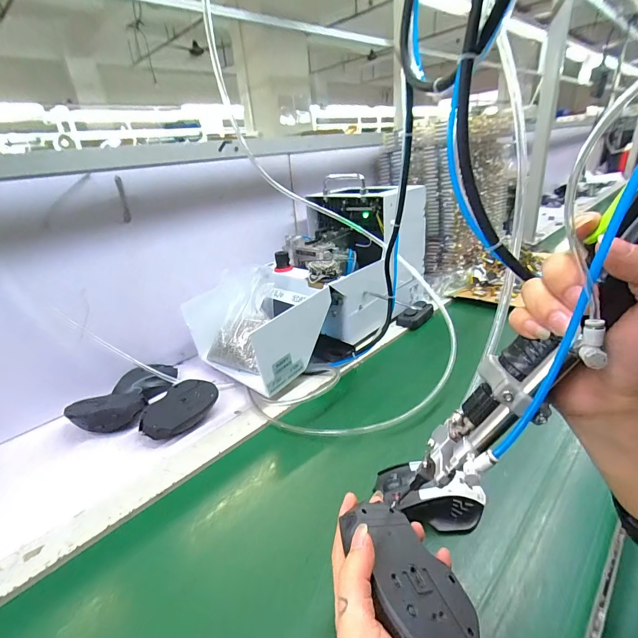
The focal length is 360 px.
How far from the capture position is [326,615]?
1.065 feet

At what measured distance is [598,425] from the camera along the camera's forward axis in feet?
0.718

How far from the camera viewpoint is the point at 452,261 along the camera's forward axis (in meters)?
0.950

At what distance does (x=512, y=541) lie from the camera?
361mm

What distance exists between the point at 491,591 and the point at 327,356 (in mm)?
426

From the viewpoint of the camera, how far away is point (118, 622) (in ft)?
1.049

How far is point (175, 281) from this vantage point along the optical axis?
2.349 ft

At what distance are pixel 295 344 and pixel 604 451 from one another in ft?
1.436

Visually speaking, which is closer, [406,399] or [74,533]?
[74,533]

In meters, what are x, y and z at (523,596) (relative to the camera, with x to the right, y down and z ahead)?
(0.181, 0.246, 0.319)

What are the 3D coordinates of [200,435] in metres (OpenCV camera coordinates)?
(-0.178, 0.175, 0.540)

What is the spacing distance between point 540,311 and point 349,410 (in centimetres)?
40.7

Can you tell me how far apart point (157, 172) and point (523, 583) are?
74.5 centimetres

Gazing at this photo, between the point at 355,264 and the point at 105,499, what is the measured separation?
0.541 m

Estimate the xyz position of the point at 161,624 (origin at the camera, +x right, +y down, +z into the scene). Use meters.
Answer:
(-0.139, 0.269, 0.318)

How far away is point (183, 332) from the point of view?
2.436ft

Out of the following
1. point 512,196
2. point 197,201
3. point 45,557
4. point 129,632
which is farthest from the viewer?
point 512,196

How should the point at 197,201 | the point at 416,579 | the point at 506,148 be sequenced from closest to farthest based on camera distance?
the point at 416,579 → the point at 197,201 → the point at 506,148

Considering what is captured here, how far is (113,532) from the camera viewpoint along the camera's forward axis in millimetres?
405

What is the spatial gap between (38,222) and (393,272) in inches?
20.82

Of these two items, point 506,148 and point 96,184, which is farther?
point 506,148

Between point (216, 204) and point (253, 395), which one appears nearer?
point (253, 395)

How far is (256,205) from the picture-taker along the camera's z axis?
0.782m
